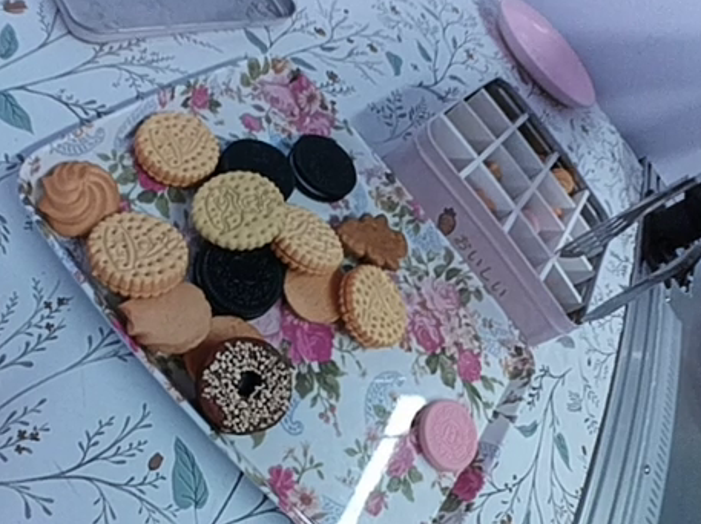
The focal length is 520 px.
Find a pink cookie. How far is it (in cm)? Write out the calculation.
Location: (445, 428)
Endpoints: (436, 401), (459, 471)
Size in the image = sqrt((459 - 436)^2 + (471 - 401)^2) = 74 px
Actual size: about 4.5 cm
Depth = focal length * actual size / size in the image = 520 * 4.5 / 74 = 31.6 cm
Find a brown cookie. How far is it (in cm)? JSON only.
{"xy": [367, 239], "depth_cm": 31.3}
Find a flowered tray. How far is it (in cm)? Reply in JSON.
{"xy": [344, 469], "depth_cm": 26.3}
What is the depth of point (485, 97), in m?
0.404
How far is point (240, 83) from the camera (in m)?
0.316
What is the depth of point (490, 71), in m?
0.551
